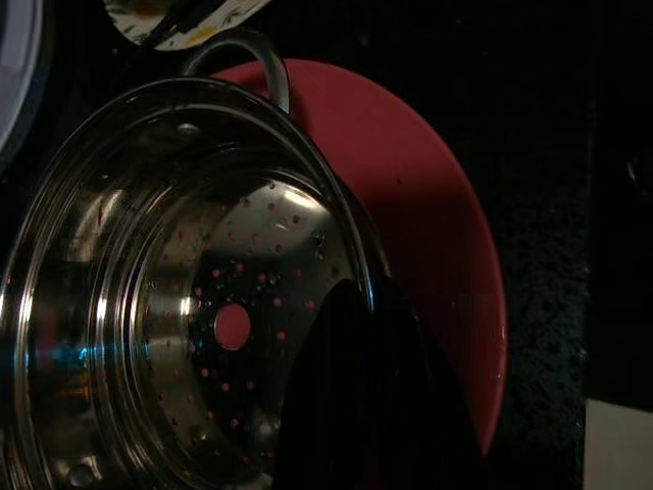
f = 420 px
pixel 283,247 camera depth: 0.171 m.
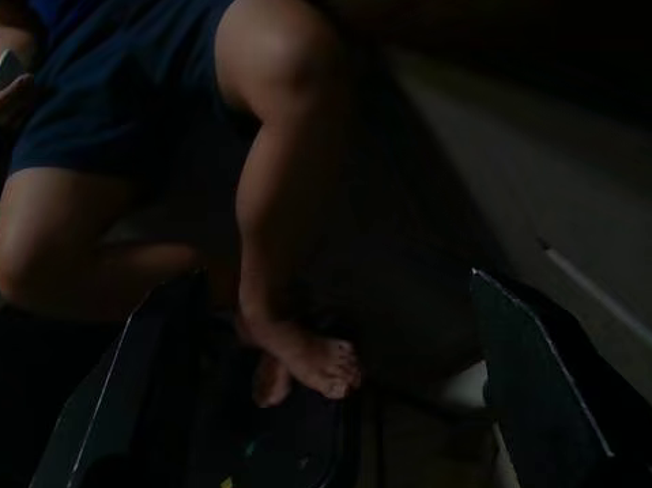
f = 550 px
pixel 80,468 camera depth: 0.064 m.
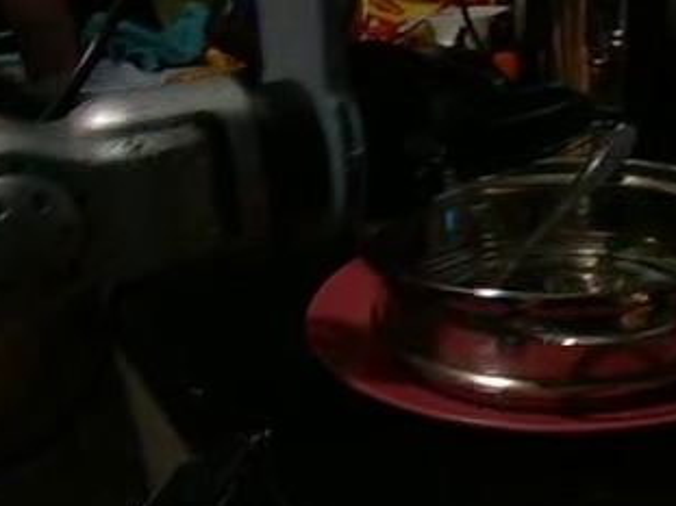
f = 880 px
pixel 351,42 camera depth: 0.315 m.
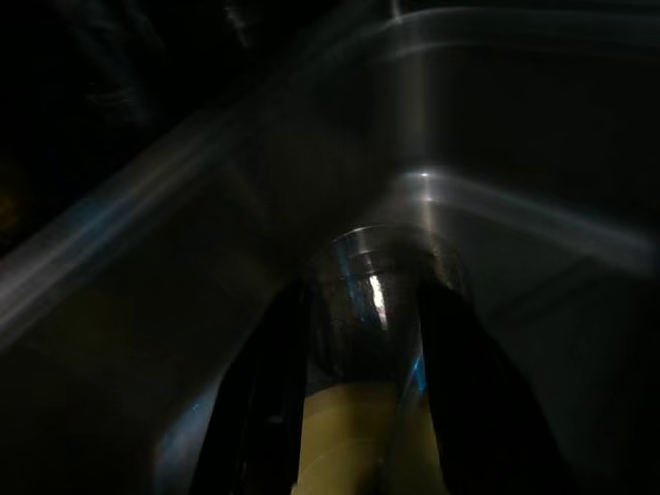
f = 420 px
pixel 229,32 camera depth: 0.332 m.
